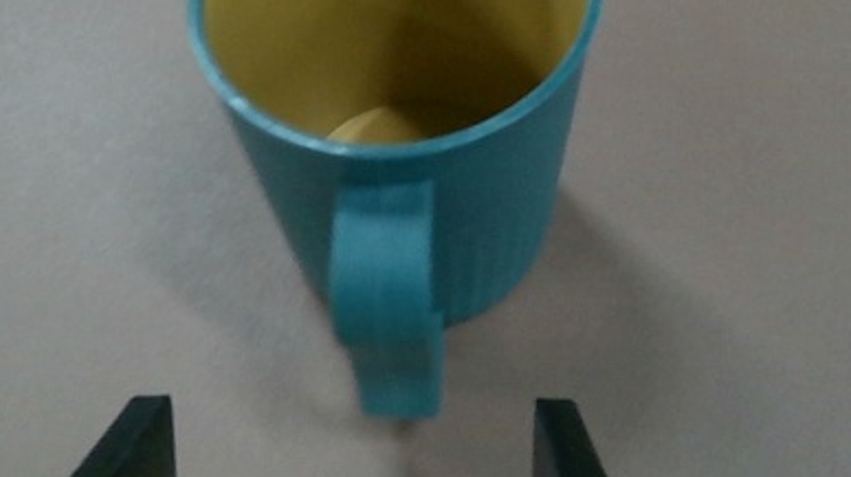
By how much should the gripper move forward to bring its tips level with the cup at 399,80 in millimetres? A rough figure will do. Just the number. 100
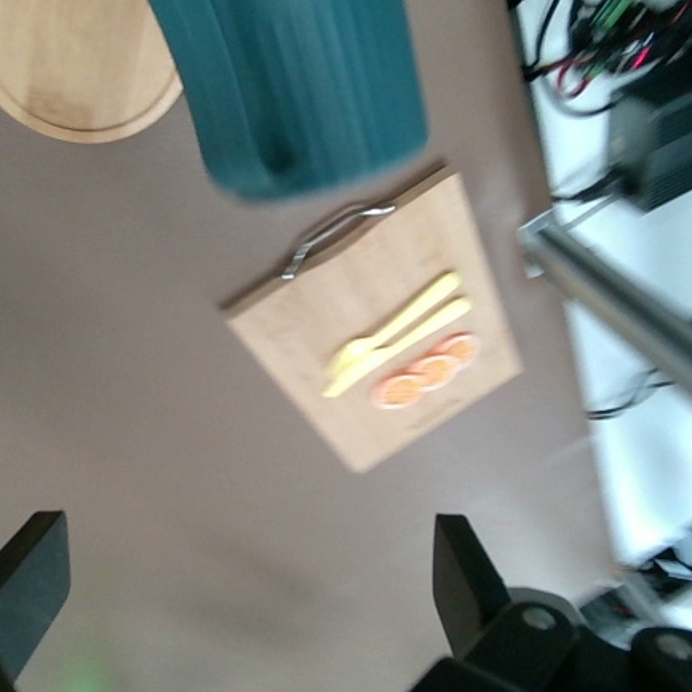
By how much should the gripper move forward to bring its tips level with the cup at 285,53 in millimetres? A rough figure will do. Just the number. 23
